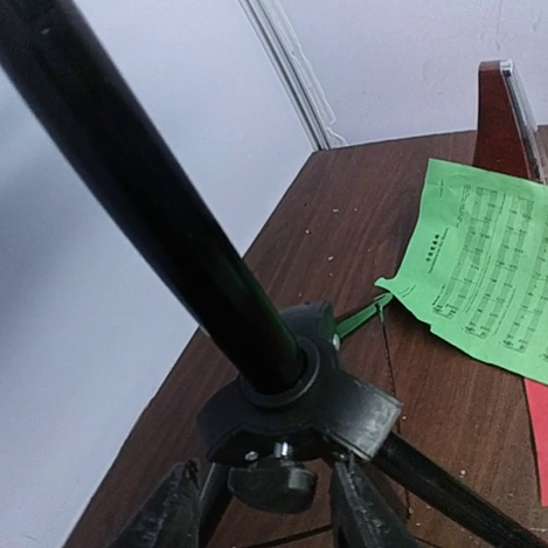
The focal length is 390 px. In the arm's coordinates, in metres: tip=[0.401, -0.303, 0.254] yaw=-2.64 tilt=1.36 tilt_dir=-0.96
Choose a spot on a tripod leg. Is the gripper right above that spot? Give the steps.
Tripod leg: pixel (396, 459)
Where the gripper would land: (275, 487)
Offset right in the picture: about 0.031 m
Offset up in the picture: about 0.009 m
Picture right, in the arm's axes = (cos(yaw), sin(yaw)) = (cos(-2.64), sin(-2.64)) = (-0.877, -0.481)
Picture up, in the arm's axes = (-sin(yaw), cos(yaw)) = (0.481, -0.877)
Move = offset right * picture right + offset up * picture up = 0.031 * (-0.877, -0.481) + 0.009 * (0.481, -0.877) = (-0.023, -0.023) m
Goal = tip + move = (0.401, -0.303) + (-0.023, -0.023) = (0.378, -0.326) m
Distance to move = sqrt((-0.023)^2 + (-0.023)^2) = 0.033 m
Lined up (within 0.02 m)? 0.033 >= 0.02, so no
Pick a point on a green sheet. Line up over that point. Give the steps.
Green sheet: pixel (511, 274)
Where the gripper would land: (275, 487)
Offset right in the picture: about 0.173 m
Offset up in the picture: about 0.244 m
Picture right, in the arm's axes = (cos(yaw), sin(yaw)) = (cos(-2.64), sin(-2.64)) = (-0.877, -0.481)
Picture up, in the arm's axes = (-sin(yaw), cos(yaw)) = (0.481, -0.877)
Move = offset right * picture right + offset up * picture up = 0.173 * (-0.877, -0.481) + 0.244 * (0.481, -0.877) = (-0.034, -0.297) m
Goal = tip + move = (0.401, -0.303) + (-0.034, -0.297) = (0.367, -0.600) m
Distance to move = sqrt((-0.034)^2 + (-0.297)^2) = 0.299 m
Lined up before the move (within 0.02 m)? 0.299 >= 0.02, so no
